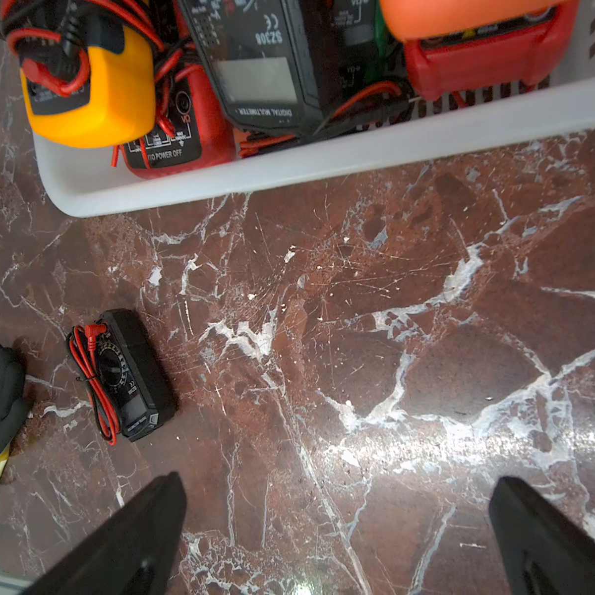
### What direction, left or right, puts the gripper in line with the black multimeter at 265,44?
left

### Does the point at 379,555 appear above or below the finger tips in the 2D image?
below

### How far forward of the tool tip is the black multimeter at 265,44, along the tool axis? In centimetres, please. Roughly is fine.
11cm

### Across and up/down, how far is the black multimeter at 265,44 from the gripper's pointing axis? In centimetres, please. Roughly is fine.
3cm left, 11cm up

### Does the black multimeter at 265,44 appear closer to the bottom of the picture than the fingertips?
no

